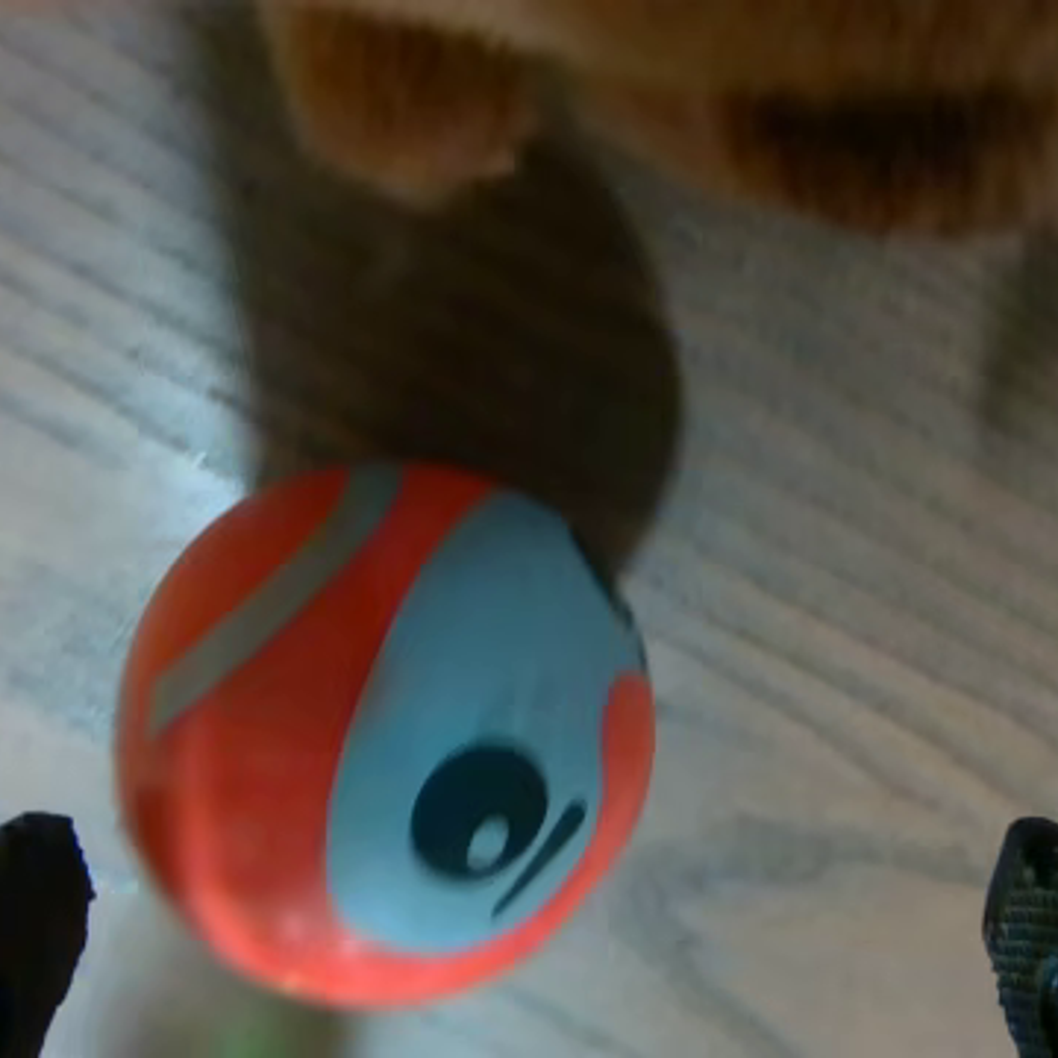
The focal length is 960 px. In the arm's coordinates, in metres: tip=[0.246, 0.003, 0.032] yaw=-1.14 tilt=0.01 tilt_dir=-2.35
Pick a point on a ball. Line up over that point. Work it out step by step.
Ball: at (386, 709)
Going straight down, the gripper lands at: (510, 868)
Gap right in the image ~ -0.011 m
Gap up in the image ~ 0.024 m
Image right, in the arm's axes = (cos(yaw), sin(yaw)) = (cos(-1.14), sin(-1.14)) = (0.418, -0.909)
Image up, in the arm's axes = (-sin(yaw), cos(yaw)) = (0.909, 0.418)
Move = gap right * image right + gap up * image up = -0.011 * (0.418, -0.909) + 0.024 * (0.909, 0.418) = (0.017, 0.020) m
New position = tip + move = (0.246, 0.003) + (0.017, 0.020) = (0.263, 0.023) m
Distance to move = sqrt(0.017**2 + 0.020**2) = 0.026 m
Lined up already (within 0.02 m)? 0.026 >= 0.02, so no
